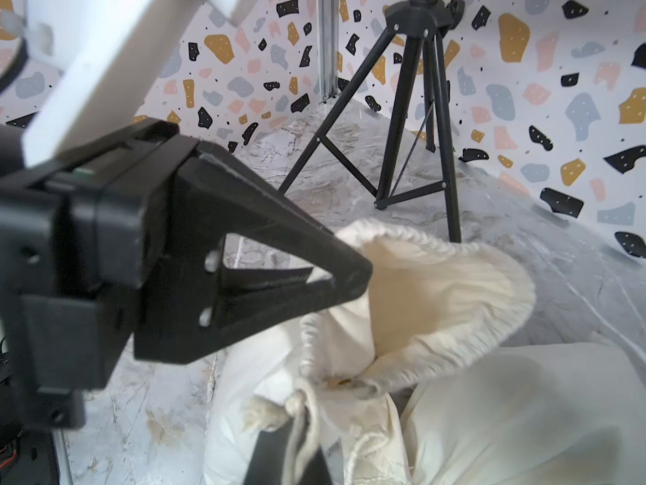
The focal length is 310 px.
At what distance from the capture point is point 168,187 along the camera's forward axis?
0.259 feet

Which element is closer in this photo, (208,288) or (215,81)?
(208,288)

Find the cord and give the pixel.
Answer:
[315, 425]

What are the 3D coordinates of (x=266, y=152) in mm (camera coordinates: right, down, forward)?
(-123, -178, 640)

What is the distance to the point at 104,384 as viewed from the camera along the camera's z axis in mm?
76

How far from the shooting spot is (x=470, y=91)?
55.5 cm

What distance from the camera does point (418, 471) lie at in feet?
0.92

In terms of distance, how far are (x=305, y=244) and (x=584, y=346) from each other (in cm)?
36.5

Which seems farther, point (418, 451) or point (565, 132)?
point (565, 132)

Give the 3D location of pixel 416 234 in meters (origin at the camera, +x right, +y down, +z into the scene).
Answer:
(0.038, -0.003, 0.133)

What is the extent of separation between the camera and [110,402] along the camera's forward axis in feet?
1.19

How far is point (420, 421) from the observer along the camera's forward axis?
29.4cm

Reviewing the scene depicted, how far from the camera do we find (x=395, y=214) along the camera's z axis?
527mm

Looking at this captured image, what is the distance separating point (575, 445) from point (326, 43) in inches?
29.22

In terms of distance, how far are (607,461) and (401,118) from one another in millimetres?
354

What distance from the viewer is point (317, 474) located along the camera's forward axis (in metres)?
0.07

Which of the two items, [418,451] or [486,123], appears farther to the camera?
[486,123]

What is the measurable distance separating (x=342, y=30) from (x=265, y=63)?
182 millimetres
